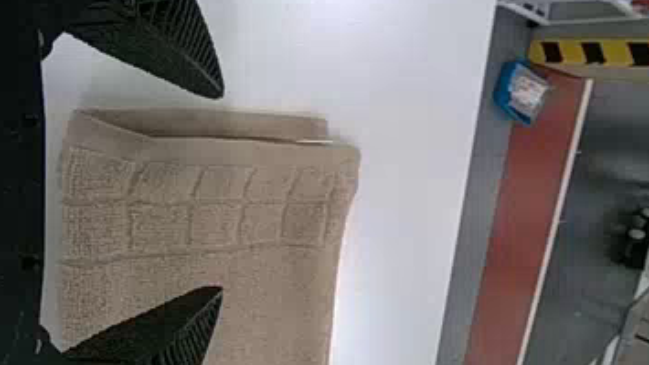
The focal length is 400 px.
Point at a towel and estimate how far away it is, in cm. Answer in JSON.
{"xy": [207, 194], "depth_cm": 21.6}
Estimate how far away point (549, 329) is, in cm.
335.4
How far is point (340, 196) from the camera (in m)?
0.275
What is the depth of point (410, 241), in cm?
38.2
